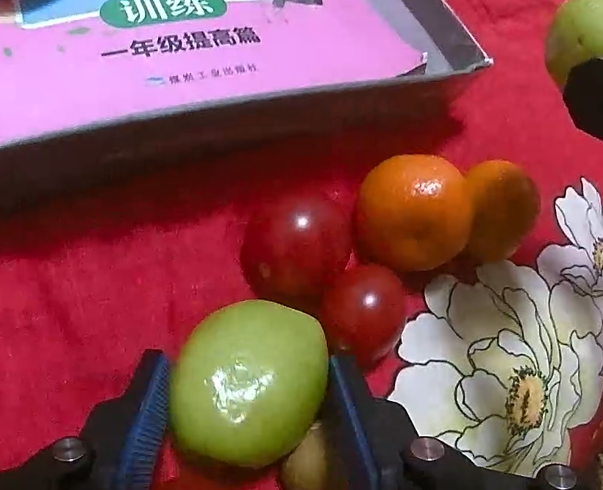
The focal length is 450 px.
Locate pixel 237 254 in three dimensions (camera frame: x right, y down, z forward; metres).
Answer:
(-0.019, 0.003, 0.135)

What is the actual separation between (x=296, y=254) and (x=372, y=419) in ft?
0.17

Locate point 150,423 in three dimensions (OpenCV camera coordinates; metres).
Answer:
(-0.032, 0.039, 0.090)

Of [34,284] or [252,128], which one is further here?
[252,128]

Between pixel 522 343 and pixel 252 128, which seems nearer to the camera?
pixel 252 128

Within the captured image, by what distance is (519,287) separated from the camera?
183 mm

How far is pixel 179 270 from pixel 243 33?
10.0 centimetres

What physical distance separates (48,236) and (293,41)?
0.12 meters

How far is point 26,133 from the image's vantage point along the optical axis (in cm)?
11.5

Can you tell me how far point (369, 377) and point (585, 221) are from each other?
158 millimetres

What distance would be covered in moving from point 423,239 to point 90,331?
0.342 feet

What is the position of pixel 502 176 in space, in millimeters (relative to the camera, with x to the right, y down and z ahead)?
(79, -26, 164)

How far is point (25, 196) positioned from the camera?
0.10 m

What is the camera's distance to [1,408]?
0.09 m

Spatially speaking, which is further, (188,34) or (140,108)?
(188,34)

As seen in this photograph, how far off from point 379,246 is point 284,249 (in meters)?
0.04

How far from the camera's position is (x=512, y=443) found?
6.12 inches

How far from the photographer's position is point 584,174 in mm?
230

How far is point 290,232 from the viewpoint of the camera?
12.6 centimetres

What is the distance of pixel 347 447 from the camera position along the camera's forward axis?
3.56 inches

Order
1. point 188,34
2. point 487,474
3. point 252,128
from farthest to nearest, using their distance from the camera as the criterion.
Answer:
point 188,34
point 252,128
point 487,474

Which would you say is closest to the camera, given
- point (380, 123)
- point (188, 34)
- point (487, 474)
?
point (487, 474)

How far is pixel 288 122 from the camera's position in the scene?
137 millimetres
